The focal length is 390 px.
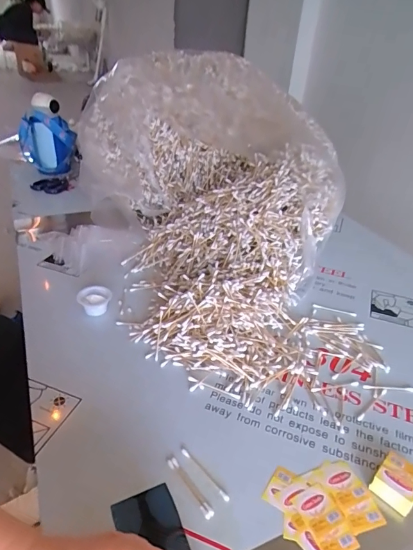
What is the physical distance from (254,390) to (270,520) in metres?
0.161

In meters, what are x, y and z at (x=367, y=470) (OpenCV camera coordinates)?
(0.182, 0.221, 0.443)

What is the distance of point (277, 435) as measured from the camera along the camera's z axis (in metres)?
0.474

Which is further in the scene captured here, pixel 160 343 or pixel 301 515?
pixel 160 343

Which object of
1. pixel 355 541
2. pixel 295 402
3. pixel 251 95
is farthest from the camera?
pixel 251 95

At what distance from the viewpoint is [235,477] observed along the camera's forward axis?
16.74 inches

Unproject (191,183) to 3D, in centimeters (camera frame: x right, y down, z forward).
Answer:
(-3.4, -20.9, 88.7)

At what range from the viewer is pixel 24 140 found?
1.092 metres

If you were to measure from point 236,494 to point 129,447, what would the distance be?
0.131 m

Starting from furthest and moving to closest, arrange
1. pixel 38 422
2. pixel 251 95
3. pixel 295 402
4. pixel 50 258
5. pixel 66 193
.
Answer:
pixel 66 193, pixel 251 95, pixel 50 258, pixel 295 402, pixel 38 422

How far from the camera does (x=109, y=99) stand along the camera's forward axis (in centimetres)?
84.0

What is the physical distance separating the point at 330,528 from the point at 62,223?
936 millimetres

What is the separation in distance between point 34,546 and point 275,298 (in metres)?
0.445

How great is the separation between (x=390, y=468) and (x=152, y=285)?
1.463 ft

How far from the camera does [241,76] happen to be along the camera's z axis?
89.7 cm

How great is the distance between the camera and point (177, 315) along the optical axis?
0.586 meters

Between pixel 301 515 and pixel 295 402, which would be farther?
pixel 295 402

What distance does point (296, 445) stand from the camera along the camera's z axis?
465mm

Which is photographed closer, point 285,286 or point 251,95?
point 285,286

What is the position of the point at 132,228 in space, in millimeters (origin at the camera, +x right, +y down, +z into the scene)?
(-163, -102, 857)

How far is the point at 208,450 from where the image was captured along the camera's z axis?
0.448 meters

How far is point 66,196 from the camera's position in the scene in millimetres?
1080

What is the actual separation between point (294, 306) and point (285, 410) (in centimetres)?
20.7
